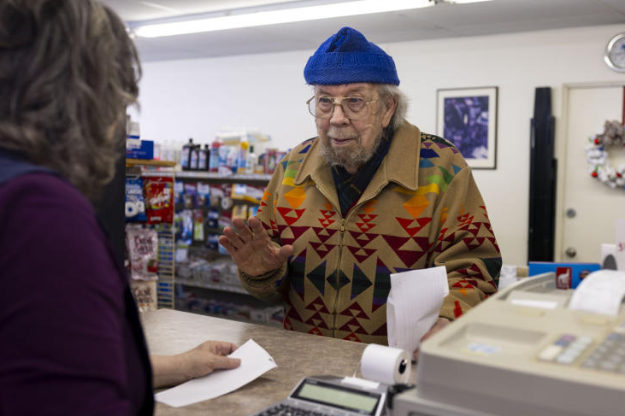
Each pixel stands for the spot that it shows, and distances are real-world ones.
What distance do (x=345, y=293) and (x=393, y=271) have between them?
0.55 ft

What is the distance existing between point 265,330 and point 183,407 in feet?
2.07

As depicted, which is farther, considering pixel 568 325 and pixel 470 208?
pixel 470 208

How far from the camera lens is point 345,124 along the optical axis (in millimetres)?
2282

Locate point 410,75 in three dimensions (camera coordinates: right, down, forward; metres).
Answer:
(0.99, -1.33, 6.90)

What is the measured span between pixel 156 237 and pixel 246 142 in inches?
106

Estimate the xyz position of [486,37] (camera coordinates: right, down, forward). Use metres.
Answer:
(1.63, -1.60, 6.42)

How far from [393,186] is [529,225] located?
441 centimetres

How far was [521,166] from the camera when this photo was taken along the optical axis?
6.38 meters

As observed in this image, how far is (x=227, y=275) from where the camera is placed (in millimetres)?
6011

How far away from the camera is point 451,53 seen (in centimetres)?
665

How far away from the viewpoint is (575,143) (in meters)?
6.21

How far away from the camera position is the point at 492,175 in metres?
6.52

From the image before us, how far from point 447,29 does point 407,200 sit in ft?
14.6

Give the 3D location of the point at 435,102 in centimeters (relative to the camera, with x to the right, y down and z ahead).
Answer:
(121, -104, 677)

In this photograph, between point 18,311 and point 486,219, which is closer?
point 18,311

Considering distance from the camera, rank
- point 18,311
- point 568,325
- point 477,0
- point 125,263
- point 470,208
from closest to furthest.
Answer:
point 18,311 → point 568,325 → point 470,208 → point 125,263 → point 477,0

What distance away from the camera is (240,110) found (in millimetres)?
8057

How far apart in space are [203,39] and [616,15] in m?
3.92

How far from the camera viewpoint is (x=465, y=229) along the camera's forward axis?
2099mm

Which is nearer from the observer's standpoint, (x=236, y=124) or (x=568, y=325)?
(x=568, y=325)

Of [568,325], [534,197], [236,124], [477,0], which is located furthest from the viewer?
[236,124]

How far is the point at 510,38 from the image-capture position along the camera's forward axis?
6.31m
